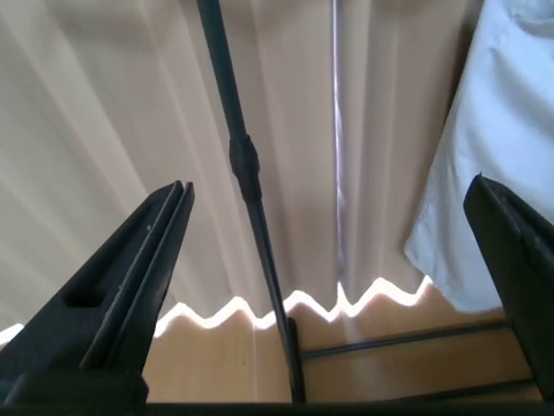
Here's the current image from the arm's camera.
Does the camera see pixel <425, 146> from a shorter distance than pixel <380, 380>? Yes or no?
Yes
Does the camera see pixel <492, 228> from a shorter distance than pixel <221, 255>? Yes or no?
Yes
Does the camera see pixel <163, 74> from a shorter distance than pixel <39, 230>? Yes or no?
Yes
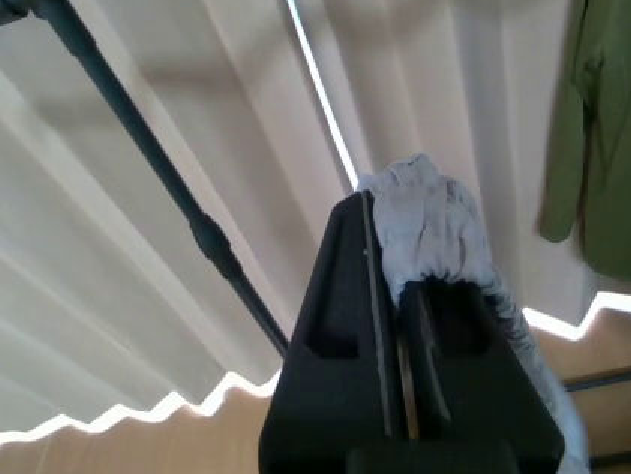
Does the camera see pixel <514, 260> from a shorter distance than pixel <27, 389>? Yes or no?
Yes
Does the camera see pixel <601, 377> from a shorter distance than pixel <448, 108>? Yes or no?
No
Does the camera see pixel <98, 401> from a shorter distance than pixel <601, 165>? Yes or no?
No
